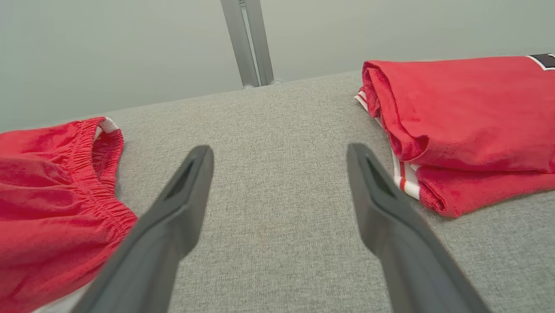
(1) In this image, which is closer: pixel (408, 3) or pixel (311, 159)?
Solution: pixel (311, 159)
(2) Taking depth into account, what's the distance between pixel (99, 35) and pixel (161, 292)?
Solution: about 763 millimeters
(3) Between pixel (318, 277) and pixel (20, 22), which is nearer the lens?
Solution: pixel (318, 277)
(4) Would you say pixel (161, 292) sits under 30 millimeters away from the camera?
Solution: no
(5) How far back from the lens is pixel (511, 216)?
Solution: about 221 millimeters
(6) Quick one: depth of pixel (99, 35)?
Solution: about 682 millimeters
